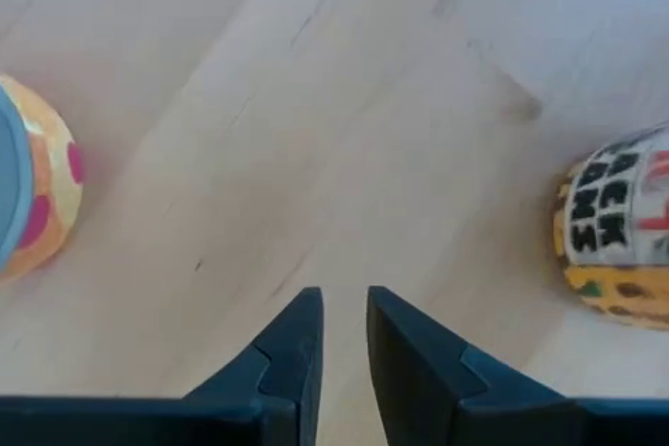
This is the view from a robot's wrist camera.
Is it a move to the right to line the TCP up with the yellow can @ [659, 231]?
Yes
